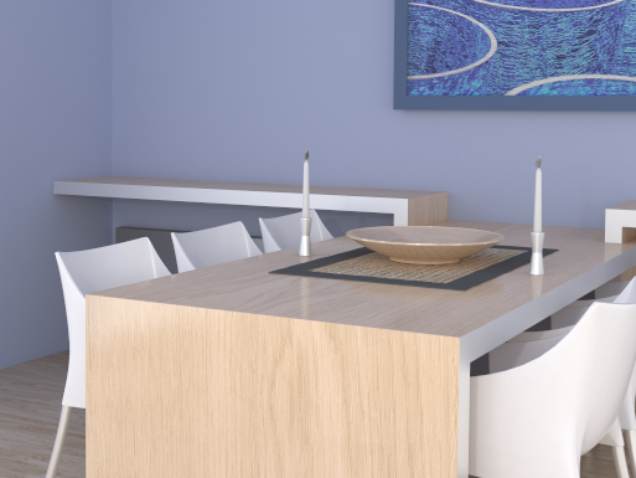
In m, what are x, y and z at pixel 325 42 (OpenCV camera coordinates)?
(0.03, -0.90, 5.01)

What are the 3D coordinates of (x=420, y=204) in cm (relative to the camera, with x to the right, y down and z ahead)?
(42, -14, 453)

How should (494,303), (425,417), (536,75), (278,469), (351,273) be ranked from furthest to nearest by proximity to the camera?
(536,75)
(351,273)
(494,303)
(278,469)
(425,417)

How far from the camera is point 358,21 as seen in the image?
4.92 m

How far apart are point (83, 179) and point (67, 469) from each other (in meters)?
2.04

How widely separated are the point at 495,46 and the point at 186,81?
1589mm

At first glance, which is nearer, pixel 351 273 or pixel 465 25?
pixel 351 273

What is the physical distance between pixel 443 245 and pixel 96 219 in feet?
8.89

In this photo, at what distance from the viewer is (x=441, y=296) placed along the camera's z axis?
287 centimetres

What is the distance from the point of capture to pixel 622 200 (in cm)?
449

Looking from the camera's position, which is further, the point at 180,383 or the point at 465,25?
the point at 465,25

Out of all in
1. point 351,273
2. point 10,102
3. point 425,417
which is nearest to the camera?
point 425,417

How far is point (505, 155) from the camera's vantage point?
469 centimetres

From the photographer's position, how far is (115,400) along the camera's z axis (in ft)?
9.17

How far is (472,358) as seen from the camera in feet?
8.02

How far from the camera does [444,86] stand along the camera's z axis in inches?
185

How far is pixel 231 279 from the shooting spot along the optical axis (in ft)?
10.1

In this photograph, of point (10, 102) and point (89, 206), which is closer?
point (10, 102)

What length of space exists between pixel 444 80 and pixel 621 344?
7.86 feet

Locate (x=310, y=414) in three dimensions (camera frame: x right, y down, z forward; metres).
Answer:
(-0.02, 0.40, 2.54)

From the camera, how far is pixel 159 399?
8.97 ft

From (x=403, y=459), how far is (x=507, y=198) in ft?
7.95

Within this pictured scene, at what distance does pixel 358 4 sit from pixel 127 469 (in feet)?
9.03
